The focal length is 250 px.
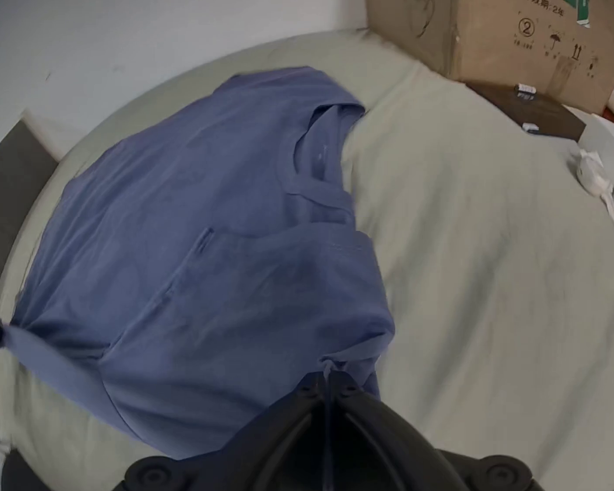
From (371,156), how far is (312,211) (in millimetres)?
92

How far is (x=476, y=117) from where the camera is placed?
0.254 meters

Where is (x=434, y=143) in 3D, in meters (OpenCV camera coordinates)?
(0.135, -0.113, 0.232)

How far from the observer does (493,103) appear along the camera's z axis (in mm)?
277

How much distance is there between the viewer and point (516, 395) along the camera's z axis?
101 millimetres

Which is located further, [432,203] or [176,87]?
[176,87]

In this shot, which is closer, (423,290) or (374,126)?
(423,290)

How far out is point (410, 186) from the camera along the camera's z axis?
0.670 ft

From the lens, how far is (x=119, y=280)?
20.0cm

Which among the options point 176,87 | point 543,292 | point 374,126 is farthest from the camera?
point 176,87

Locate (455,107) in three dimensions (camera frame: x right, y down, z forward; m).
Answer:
(0.198, -0.197, 0.271)

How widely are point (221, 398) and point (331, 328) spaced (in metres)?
0.084

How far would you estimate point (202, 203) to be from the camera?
22.6 cm

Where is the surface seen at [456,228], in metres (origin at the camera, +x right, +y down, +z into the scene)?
(0.118, -0.016, 0.174)

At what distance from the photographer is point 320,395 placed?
0.079m

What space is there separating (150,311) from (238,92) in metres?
0.333

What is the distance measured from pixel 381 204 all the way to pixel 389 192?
0.016 m

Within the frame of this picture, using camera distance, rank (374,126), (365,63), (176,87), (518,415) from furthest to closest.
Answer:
(176,87) → (365,63) → (374,126) → (518,415)

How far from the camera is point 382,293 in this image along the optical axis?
5.86 inches

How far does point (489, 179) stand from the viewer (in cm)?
19.5

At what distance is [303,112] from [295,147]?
66 mm

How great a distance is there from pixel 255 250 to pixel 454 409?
17.5cm
